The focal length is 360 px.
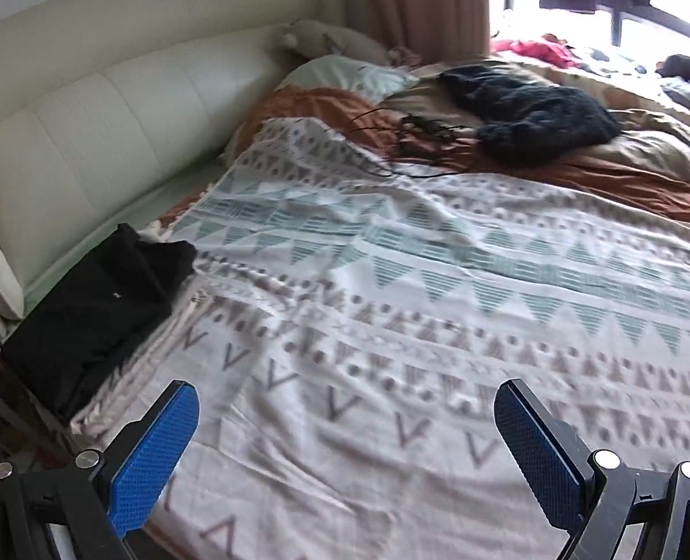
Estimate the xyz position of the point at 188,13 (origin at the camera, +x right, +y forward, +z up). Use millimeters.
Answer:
(-473, 774, 808)

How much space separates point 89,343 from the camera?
36.2cm

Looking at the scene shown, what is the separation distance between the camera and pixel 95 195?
676 millimetres

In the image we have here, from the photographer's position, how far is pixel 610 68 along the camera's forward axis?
3.971 ft

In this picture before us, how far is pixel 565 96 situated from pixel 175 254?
1.084 metres

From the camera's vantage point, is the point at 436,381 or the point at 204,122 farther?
the point at 204,122

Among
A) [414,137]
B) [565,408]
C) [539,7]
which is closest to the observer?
[565,408]

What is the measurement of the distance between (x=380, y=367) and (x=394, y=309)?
4.03 inches

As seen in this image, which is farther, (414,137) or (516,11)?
(516,11)

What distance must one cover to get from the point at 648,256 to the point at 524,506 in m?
0.566

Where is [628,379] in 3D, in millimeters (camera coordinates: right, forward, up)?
(369, 342, -129)

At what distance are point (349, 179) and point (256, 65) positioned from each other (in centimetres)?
63.0

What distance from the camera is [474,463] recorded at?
30.6 centimetres

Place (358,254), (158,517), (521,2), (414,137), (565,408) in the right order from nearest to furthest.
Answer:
(158,517)
(565,408)
(358,254)
(414,137)
(521,2)

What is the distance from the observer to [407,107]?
0.963m

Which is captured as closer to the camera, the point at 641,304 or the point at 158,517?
the point at 158,517

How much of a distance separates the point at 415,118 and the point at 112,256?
795 millimetres

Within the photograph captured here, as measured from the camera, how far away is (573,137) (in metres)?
0.735

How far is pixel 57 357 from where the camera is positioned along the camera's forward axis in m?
0.335

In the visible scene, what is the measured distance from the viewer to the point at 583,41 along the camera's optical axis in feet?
4.517

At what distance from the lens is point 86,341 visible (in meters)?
0.363

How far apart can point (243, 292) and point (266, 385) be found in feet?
0.618

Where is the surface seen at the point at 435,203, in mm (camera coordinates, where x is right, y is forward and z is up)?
(176, 666, 149)
